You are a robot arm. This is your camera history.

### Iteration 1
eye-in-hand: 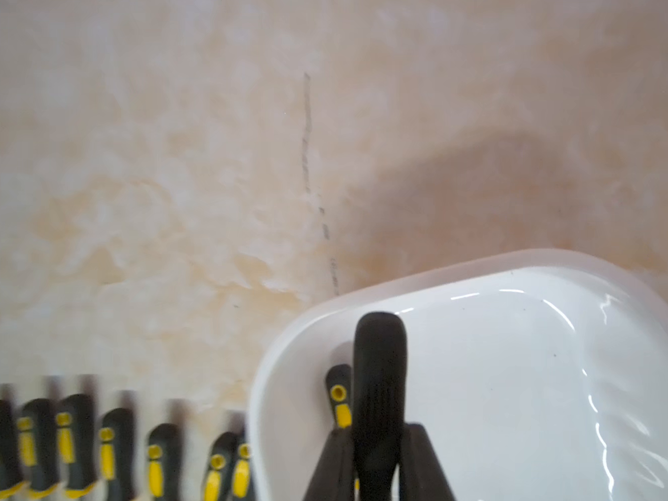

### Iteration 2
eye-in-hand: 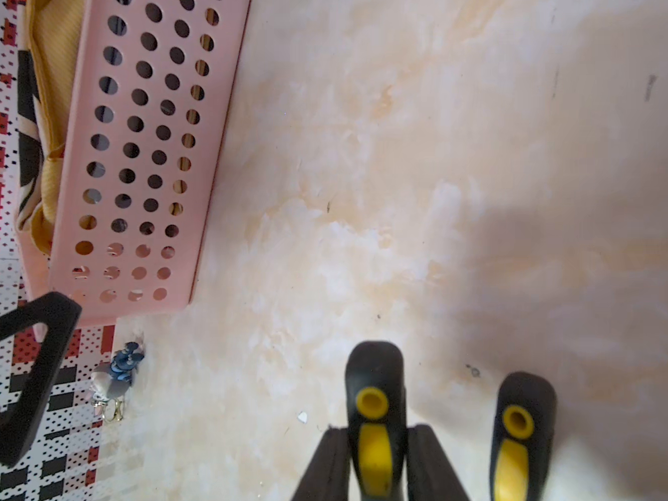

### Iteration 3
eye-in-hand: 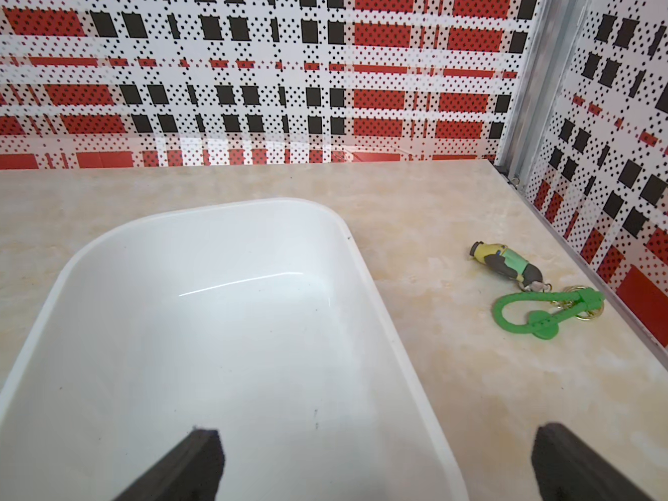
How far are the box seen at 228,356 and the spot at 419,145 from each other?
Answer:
roughly 39 cm
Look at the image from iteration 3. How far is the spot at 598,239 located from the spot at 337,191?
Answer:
roughly 31 cm
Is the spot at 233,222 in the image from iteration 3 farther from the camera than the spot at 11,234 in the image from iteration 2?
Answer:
nope
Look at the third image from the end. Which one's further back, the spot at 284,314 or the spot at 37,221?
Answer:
the spot at 37,221
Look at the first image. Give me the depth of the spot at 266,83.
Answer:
roughly 21 cm
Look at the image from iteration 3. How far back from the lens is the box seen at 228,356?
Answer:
roughly 24 cm
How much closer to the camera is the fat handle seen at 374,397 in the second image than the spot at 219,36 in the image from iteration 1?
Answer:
14 cm
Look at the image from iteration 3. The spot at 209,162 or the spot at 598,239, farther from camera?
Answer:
the spot at 209,162
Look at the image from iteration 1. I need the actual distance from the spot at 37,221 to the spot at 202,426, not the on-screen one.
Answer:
roughly 17 cm
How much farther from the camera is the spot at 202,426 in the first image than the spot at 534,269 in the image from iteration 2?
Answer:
11 cm
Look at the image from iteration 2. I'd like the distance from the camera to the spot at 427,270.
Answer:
roughly 13 cm
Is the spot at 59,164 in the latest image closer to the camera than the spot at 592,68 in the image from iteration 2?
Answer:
nope
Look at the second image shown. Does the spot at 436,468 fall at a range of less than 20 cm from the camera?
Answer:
yep
